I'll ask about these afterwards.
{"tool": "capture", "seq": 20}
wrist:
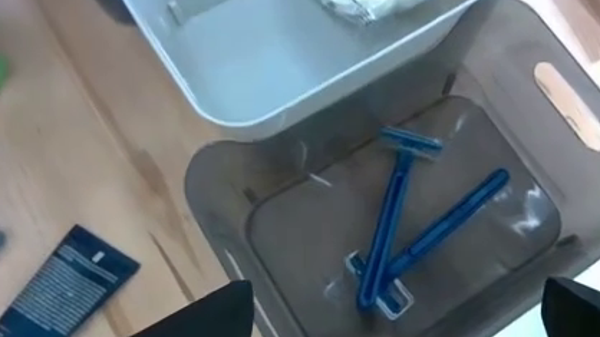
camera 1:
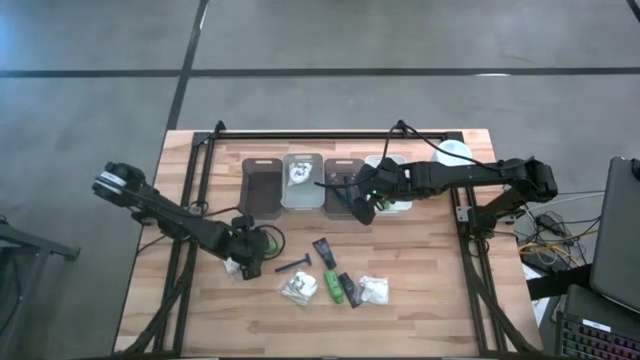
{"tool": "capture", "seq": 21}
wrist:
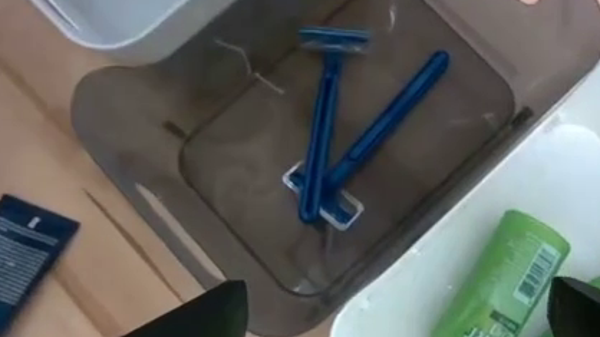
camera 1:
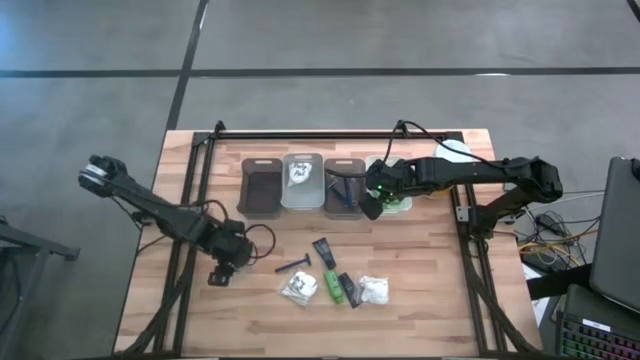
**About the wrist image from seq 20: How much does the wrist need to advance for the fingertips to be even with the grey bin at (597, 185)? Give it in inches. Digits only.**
6.0

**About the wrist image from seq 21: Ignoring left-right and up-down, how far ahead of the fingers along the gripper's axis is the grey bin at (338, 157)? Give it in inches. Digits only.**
6.4

